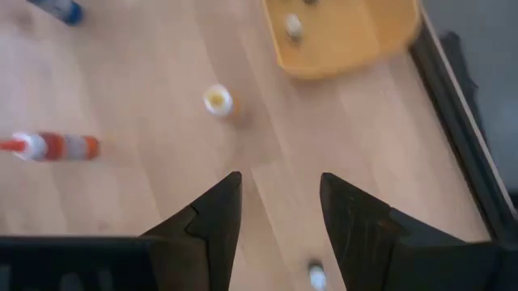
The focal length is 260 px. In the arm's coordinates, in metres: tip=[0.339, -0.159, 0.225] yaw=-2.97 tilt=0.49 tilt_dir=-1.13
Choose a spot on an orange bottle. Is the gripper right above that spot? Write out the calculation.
Orange bottle: pixel (42, 145)
Going straight down, the gripper lands at: (291, 177)
Error right in the image ≈ -0.271 m
Error up in the image ≈ 0.034 m
Image right, in the arm's axes = (cos(yaw), sin(yaw)) = (cos(-2.97), sin(-2.97)) = (-0.985, -0.171)
Image up, in the arm's axes = (-sin(yaw), cos(yaw)) = (0.171, -0.985)
Move = error right · image right + error up · image up = -0.271 · (-0.985, -0.171) + 0.034 · (0.171, -0.985) = (0.273, 0.013) m
New position = tip + move = (0.339, -0.159) + (0.273, 0.013) = (0.612, -0.146) m
Length of the move = √(0.273² + 0.013²) = 0.273 m
Lined up (within 0.02 m)? 0.273 ≥ 0.02, so no
